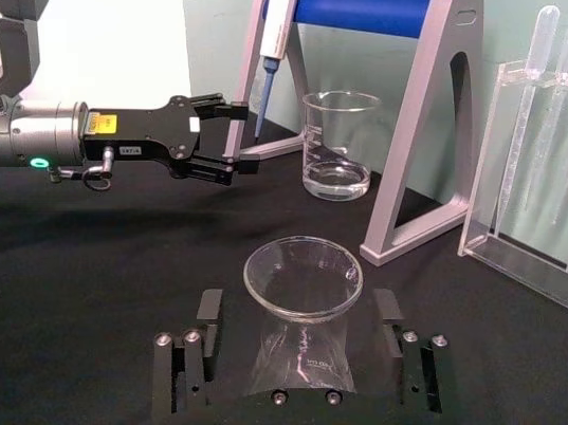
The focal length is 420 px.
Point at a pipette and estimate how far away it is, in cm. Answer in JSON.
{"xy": [548, 17], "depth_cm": 31.3}
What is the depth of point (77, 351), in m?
0.298
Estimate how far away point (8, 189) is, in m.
0.530
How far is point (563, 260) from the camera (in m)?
0.402
